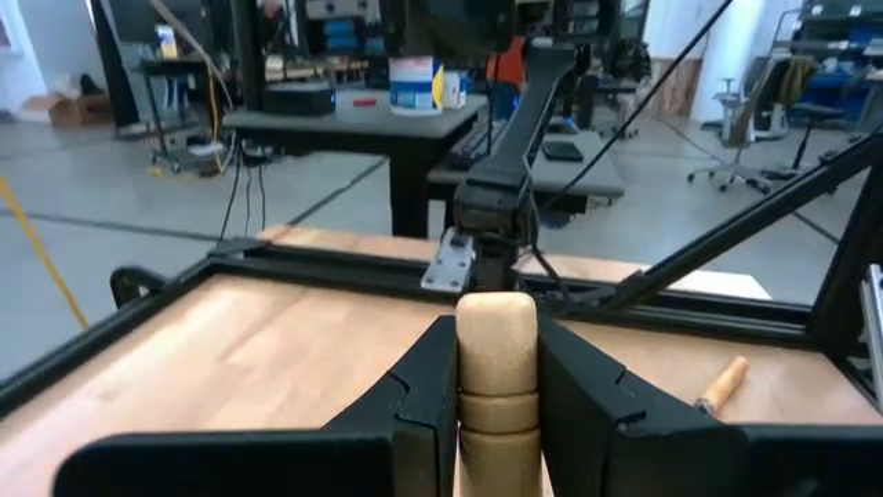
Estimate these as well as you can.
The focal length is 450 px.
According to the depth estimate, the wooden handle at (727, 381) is 40.8 centimeters from the camera.
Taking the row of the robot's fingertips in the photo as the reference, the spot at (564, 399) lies below it.
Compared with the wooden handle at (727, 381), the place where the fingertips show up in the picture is higher.
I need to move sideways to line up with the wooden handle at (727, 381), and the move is 25.0 centimeters right.
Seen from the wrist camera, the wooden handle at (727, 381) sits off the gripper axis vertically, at 19.6 centimeters down.
